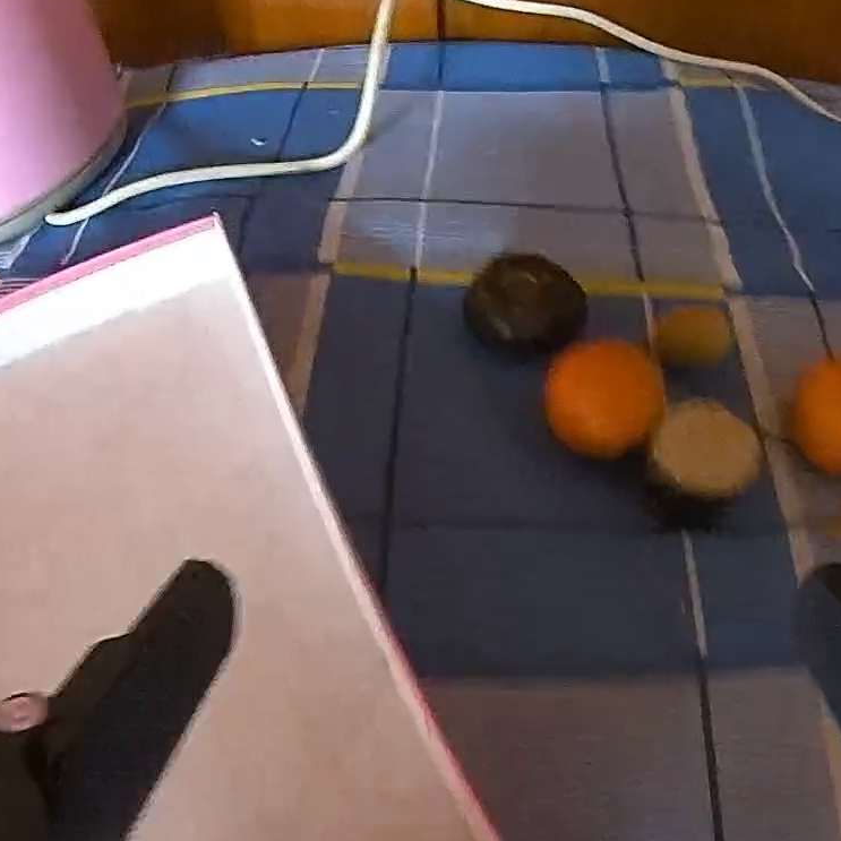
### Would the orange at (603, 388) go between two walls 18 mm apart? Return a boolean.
false

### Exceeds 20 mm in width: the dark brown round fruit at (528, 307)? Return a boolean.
true

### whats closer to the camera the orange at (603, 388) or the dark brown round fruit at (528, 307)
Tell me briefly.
I'd say the orange.

